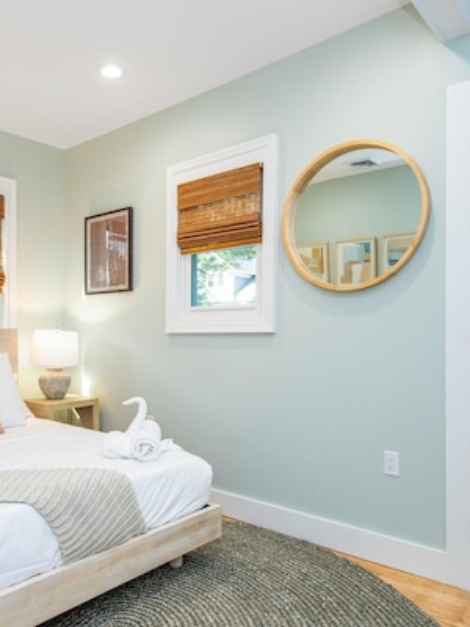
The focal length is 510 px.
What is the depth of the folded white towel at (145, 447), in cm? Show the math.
Edges: (131, 448), (163, 448)
True span: about 14.1 cm
Apparent span = 163 - 131 = 32 px
Depth = focal length * true span / apparent span = 510 * 14.1 / 32 = 224.7 cm
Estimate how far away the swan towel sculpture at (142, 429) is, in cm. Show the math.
Edges: (103, 442), (173, 442)
True span: about 31.2 cm
Apparent span = 173 - 103 = 70 px
Depth = focal length * true span / apparent span = 510 * 31.2 / 70 = 227.3 cm
